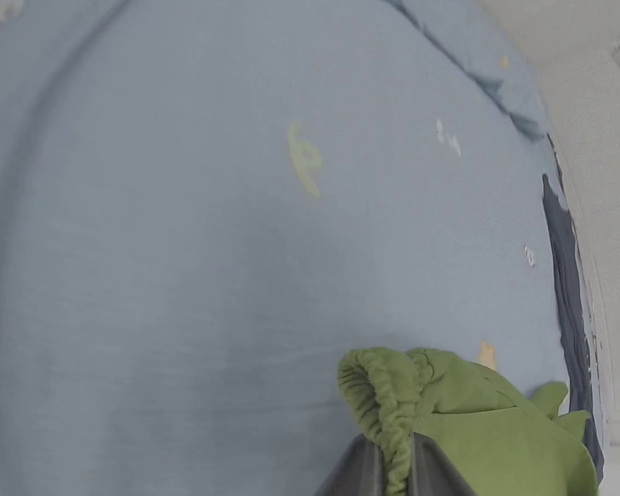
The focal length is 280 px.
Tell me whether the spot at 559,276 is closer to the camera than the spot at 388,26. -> no
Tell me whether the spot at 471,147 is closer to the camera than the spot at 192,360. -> no
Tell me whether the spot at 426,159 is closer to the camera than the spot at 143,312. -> no
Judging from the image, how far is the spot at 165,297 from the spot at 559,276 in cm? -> My estimate is 60.9cm.
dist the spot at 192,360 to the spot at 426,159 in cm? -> Looks like 24.2cm.
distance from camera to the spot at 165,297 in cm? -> Estimated at 11.5cm.
